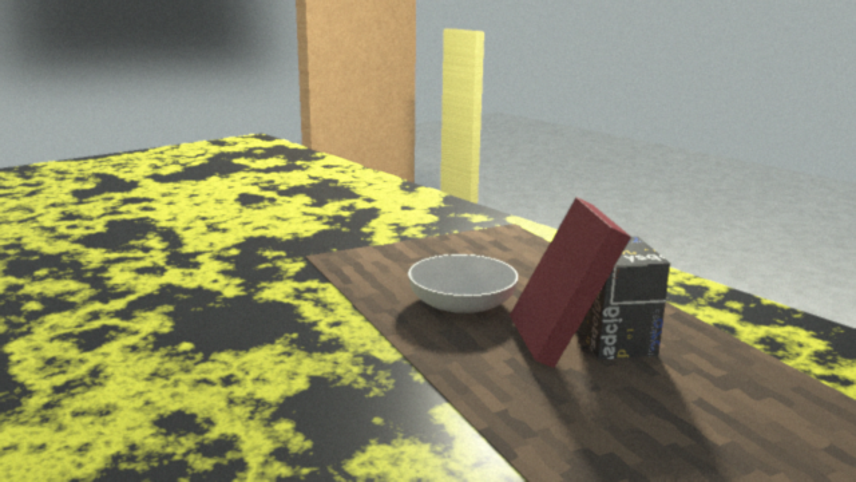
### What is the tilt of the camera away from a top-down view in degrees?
70°.

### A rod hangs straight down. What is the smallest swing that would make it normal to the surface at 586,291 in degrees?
90°.

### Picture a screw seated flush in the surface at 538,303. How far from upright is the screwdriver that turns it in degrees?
64°.

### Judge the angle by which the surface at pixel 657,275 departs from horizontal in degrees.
90°.

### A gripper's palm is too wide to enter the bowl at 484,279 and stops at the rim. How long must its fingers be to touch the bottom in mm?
29 millimetres.

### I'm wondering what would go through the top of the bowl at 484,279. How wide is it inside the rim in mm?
109 millimetres.

